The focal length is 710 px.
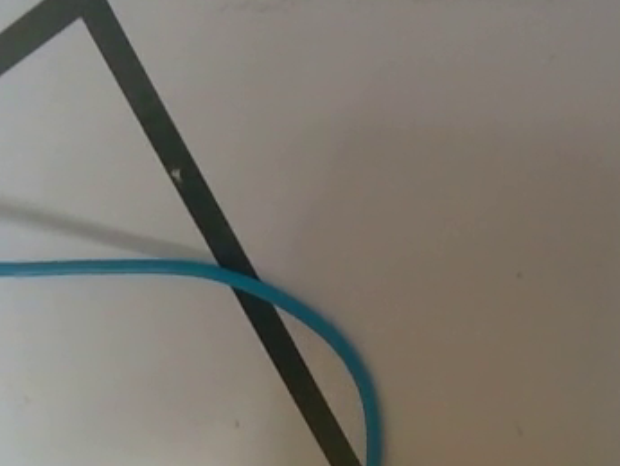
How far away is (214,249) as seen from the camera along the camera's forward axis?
0.285ft

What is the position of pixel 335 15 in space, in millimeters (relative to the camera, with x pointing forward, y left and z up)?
(76, -3, 23)

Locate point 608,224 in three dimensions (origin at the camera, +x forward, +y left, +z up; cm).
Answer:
(7.3, -3.1, 0.1)

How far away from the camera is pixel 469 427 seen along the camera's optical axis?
8.3cm

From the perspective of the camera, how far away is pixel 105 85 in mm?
86

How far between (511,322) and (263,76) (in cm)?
3.9

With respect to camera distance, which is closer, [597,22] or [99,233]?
[597,22]

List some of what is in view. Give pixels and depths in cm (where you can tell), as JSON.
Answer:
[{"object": "white tiled tabletop", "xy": [565, 216], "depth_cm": 7.4}, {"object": "blue cable", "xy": [117, 267]}]

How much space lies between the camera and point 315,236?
83 mm

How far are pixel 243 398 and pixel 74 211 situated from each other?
32 mm

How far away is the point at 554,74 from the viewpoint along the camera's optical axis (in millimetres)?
71

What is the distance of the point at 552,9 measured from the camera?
70 millimetres

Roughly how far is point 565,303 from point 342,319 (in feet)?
0.08

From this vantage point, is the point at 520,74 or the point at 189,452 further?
the point at 189,452

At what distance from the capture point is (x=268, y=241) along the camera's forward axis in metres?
0.09

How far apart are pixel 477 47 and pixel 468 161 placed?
0.037ft

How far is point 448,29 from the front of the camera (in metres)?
0.07

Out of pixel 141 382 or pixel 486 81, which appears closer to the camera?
pixel 486 81
